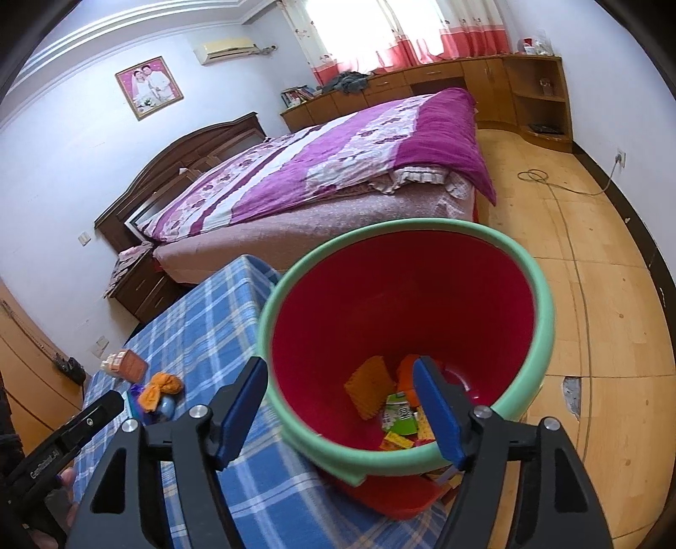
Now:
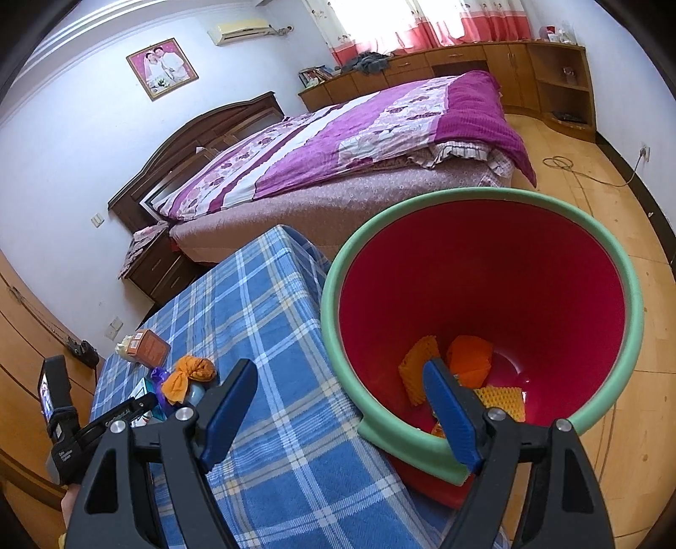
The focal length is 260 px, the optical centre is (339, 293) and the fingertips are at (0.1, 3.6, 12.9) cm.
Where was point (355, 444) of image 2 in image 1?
[279, 446]
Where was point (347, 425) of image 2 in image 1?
[275, 430]
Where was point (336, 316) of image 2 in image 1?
[267, 342]
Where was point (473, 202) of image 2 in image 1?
[411, 233]
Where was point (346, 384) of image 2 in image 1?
[272, 401]
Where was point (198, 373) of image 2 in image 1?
[167, 386]
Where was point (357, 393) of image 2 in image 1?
[279, 410]
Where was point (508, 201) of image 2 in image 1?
[443, 231]
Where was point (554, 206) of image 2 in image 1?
[484, 234]
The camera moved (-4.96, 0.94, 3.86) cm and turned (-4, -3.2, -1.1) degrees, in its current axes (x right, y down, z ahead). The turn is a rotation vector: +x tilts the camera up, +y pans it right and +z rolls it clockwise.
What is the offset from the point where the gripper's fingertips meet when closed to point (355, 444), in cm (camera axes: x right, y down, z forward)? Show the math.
Same point in image 1: (279, 446)
Lens distortion: too large to triangulate
Depth by eye ≈ 14.8 cm
Right of the camera ≈ 1.1 cm
Down from the camera ≈ 9.8 cm
Offset = (right, down, depth) - fingertips = (1.1, 9.8, 14.8) - (0.1, 3.6, 12.9) = (1.0, 6.2, 1.9) cm
If I closed now, would that point be between the fingertips? no
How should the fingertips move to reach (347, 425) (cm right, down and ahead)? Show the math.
Same point in image 1: (275, 430)
Lens distortion: too large to triangulate
Depth by eye ≈ 16.0 cm
Right of the camera ≈ 0.6 cm
Down from the camera ≈ 9.0 cm
Offset = (right, down, depth) - fingertips = (0.6, 9.0, 16.0) - (0.1, 3.6, 12.9) = (0.5, 5.4, 3.1) cm
If I closed now, would that point be between the fingertips? no
